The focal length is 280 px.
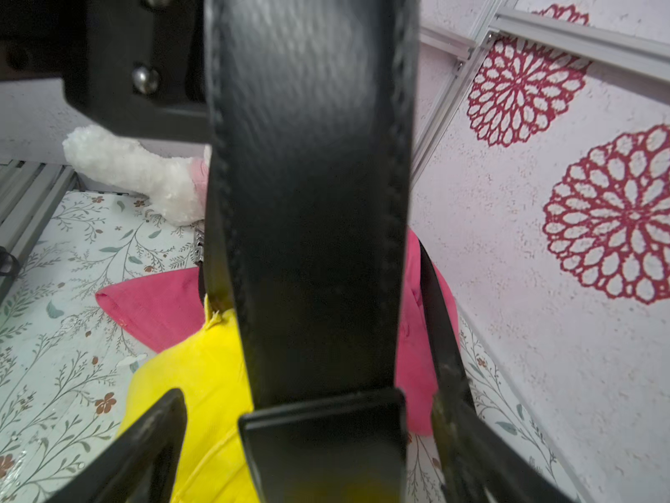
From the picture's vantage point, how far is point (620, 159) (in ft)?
1.38

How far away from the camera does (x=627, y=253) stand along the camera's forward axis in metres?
0.41

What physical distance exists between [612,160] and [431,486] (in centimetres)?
47.1

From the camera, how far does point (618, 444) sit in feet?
1.37

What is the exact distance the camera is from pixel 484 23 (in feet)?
1.83

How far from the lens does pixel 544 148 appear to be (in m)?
0.50

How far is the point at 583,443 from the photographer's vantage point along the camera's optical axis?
17.65 inches

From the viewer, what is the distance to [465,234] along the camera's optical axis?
0.63 metres

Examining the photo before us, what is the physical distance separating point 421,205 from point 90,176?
68.0cm

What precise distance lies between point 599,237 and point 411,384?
33.9 centimetres

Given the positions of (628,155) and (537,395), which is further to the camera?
(537,395)

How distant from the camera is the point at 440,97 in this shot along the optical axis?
25.61 inches

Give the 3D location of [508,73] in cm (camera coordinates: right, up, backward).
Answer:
(32.2, 31.0, -55.1)

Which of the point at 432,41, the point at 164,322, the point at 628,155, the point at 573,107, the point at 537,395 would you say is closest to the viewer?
the point at 164,322

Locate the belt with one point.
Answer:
(312, 218)

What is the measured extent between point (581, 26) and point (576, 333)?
0.41 metres

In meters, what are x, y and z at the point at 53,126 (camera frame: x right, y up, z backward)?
(-0.494, 0.204, -0.446)

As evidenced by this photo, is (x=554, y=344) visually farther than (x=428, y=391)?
Yes
